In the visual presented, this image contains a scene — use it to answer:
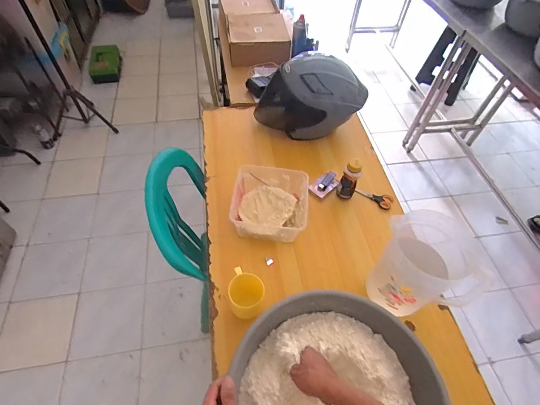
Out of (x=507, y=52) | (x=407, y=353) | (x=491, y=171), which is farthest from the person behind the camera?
(x=491, y=171)

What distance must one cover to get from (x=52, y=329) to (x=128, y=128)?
1.37 m

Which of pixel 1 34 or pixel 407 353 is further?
pixel 1 34

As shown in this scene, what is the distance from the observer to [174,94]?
8.103 ft

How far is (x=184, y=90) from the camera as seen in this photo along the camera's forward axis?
2.49 metres

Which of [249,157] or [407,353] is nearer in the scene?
[407,353]

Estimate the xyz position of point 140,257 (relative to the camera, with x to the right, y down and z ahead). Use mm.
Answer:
(-665, 280, 1641)

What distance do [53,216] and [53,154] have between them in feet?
1.90

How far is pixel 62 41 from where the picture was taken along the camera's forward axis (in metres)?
2.25

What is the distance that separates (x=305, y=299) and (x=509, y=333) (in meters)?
1.38

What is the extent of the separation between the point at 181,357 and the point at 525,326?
1.59 metres

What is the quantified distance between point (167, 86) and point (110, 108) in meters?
0.46

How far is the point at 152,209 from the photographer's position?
806 mm

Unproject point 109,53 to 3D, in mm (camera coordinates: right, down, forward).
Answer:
(-1240, -1147, 2468)

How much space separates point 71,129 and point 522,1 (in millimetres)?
2621

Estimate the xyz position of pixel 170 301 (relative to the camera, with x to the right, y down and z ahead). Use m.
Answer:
(-0.469, 0.464, 1.508)

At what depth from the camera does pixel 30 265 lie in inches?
62.94

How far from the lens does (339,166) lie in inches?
41.85

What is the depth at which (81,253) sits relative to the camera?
5.576 feet

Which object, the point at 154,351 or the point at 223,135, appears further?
the point at 154,351

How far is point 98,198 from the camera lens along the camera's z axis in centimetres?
184.8

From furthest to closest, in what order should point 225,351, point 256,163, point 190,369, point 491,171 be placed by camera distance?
1. point 491,171
2. point 190,369
3. point 256,163
4. point 225,351

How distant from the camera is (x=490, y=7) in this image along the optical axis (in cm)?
164.8
